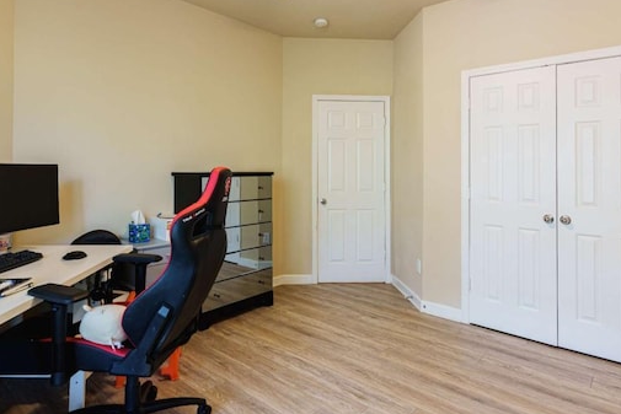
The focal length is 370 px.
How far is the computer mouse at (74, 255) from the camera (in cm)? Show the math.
Opposite edges: (62, 257), (87, 255)
True size ~ 13.9 cm
Size in pixels = sqrt((87 - 62)**2 + (257 - 255)**2) = 25 px
Depth = focal length * true size / size in pixels = 370 * 13.9 / 25 = 205.7 cm
